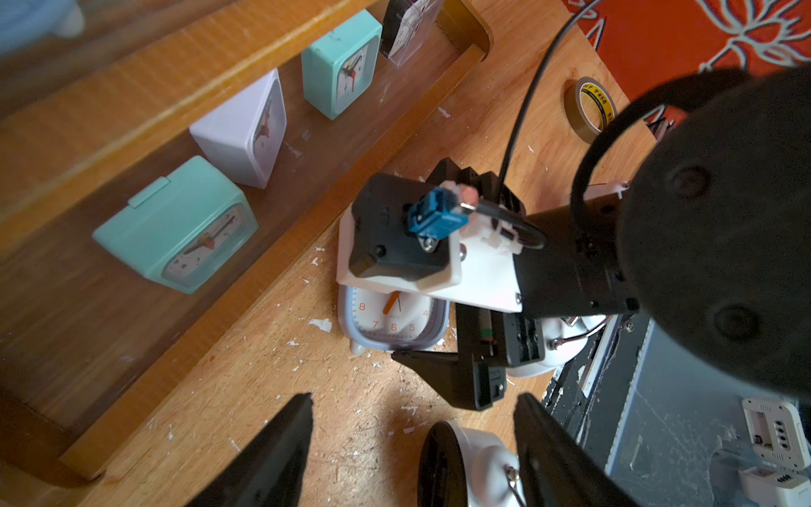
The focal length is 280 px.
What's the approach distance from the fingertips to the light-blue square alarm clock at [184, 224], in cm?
7.0 centimetres
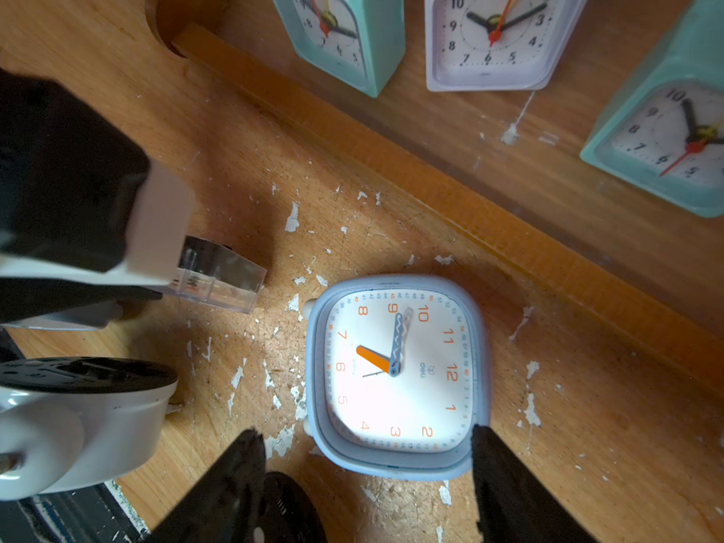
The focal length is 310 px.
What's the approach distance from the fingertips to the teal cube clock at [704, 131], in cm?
5.7 centimetres
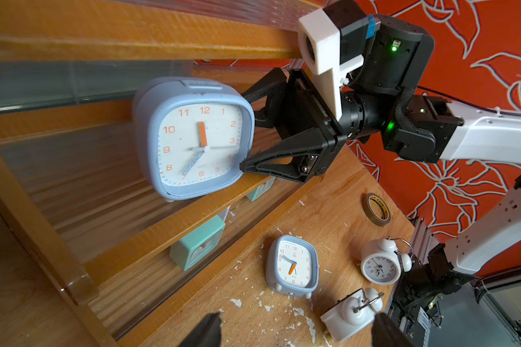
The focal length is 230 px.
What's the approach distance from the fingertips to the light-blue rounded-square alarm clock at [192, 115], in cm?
11.6 centimetres
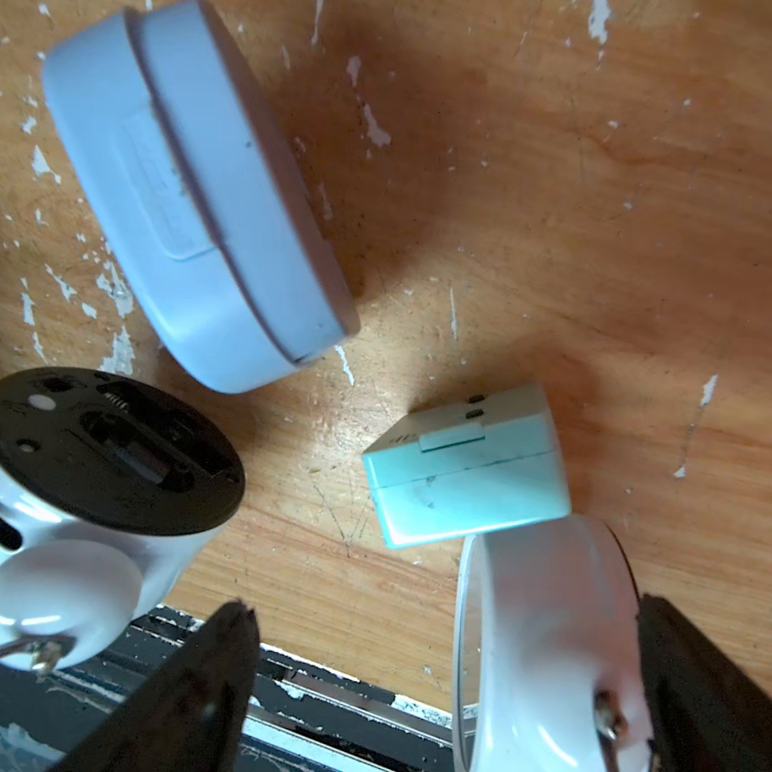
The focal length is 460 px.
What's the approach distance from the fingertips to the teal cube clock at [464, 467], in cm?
4.9 centimetres
